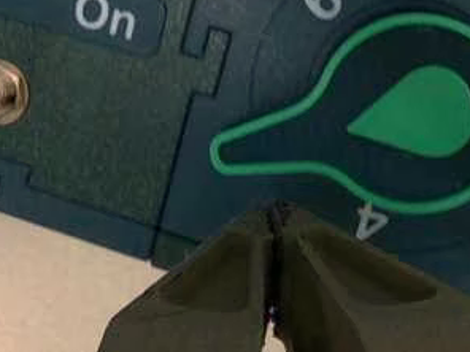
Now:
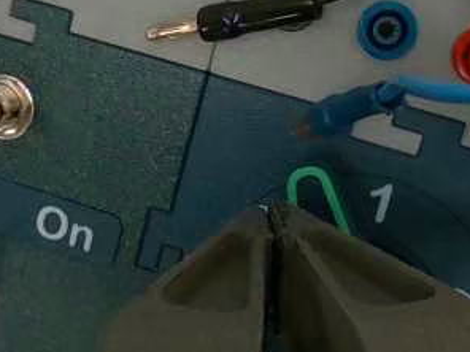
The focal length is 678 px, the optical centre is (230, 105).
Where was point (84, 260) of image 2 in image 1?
[126, 49]
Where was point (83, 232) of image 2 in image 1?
[124, 18]
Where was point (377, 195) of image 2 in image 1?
out of view
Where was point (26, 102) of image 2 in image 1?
out of view
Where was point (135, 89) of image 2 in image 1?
out of view
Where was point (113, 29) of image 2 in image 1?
out of view
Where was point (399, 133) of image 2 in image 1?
out of view
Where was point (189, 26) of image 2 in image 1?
out of view
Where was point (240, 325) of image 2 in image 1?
on the gripper
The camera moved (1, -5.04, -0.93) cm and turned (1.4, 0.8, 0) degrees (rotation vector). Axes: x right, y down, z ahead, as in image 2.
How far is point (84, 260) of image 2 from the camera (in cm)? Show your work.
Match in image 1: (126, 49)
Lens distortion: small
With the camera's turn undone = (126, 49) rotated by (-1.4, -0.8, 0) degrees = (116, 66)
Disparity in y = 66 - 260 = -194 px
Pixels from centre = 66 - 105 = -39 px
Depth = (focal length * move down - pixels from centre * move ahead) / disparity = (678 * (-5.04) - (-39) * (-0.93)) / (-194) = (-3417.12 - 36.27) / (-194) = -3453.39 / (-194) = 17.8 cm
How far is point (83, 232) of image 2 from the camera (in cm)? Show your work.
Match in image 1: (124, 18)
Lens distortion: small
With the camera's turn undone = (124, 18) rotated by (-1.4, -0.8, 0) degrees = (115, 35)
Disparity in y = 35 - 232 = -197 px
Pixels from centre = 35 - 105 = -70 px
Depth = (focal length * move down - pixels from centre * move ahead) / disparity = (678 * (-5.04) - (-70) * (-0.93)) / (-197) = (-3417.12 - 65.1) / (-197) = -3482.22 / (-197) = 17.7 cm
